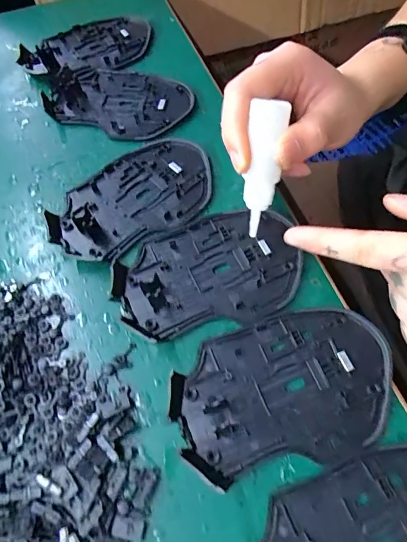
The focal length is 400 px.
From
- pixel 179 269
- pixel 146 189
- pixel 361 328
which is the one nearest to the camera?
pixel 361 328

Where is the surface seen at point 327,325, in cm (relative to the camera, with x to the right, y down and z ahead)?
(6.9, 3.0, 22.1)

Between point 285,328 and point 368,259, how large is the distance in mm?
59

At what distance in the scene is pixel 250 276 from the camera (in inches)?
9.37

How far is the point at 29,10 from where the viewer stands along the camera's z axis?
15.10 inches

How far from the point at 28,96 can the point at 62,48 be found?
2.48 inches

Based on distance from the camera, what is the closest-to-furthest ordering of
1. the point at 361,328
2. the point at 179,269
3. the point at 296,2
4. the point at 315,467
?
1. the point at 315,467
2. the point at 361,328
3. the point at 179,269
4. the point at 296,2

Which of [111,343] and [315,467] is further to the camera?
[111,343]

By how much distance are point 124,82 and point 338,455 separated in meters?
0.306

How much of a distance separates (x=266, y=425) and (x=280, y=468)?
0.064 feet

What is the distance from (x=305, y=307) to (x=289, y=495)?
92 millimetres

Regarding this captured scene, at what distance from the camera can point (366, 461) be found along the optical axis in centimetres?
19.1

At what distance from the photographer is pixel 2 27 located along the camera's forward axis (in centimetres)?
37.9

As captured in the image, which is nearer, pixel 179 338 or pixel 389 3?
pixel 179 338

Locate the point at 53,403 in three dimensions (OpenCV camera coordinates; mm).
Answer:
(-75, 66, 212)

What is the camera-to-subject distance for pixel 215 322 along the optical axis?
229 millimetres

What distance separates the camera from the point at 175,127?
0.297 meters

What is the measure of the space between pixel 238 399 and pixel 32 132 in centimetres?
24.9

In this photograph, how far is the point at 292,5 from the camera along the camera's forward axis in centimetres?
47.2

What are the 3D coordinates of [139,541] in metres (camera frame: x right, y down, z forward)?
(-0.028, 0.119, 0.188)

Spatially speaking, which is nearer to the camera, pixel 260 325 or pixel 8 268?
pixel 260 325

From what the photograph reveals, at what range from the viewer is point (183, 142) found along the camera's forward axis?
29.0 cm

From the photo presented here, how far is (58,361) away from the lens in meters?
0.224
